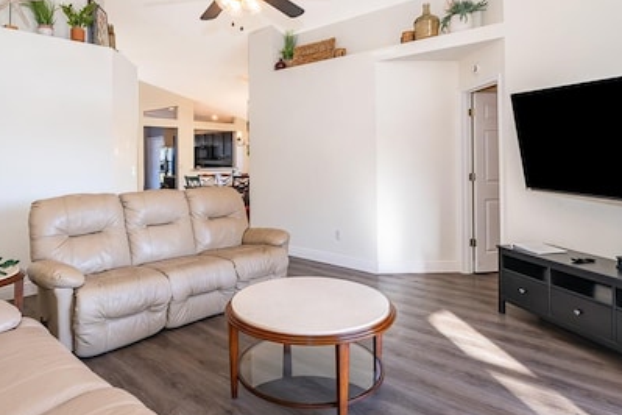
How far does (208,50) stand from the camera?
6611 mm

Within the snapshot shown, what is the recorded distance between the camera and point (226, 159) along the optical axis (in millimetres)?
11428

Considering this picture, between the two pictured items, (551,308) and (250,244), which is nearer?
(551,308)

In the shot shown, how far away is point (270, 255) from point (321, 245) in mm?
1749

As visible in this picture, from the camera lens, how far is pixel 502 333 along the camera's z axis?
10.7 feet

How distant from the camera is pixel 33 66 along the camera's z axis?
379cm

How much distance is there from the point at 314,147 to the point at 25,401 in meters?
4.28

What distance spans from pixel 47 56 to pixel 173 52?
10.0 feet

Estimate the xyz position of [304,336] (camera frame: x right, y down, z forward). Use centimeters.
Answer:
(-4, 57, 199)

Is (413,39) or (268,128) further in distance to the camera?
(268,128)

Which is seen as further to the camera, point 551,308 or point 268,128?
point 268,128

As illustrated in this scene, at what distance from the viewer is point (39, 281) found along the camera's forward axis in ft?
8.54

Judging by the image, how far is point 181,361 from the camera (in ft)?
8.89

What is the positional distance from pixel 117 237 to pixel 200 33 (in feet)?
13.0

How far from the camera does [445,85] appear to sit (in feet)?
15.5

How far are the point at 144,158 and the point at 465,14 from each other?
8048mm

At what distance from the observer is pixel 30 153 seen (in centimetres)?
386

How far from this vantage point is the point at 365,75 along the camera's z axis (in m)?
4.75

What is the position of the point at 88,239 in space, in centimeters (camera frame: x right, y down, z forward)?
(-162, 23, 302)

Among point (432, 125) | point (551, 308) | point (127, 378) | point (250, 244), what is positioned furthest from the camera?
point (432, 125)

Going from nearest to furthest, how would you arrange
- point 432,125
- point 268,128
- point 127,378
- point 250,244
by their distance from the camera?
1. point 127,378
2. point 250,244
3. point 432,125
4. point 268,128

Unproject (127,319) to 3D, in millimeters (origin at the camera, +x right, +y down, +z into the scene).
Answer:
(-1211, 721, 2795)

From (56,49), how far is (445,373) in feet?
14.2
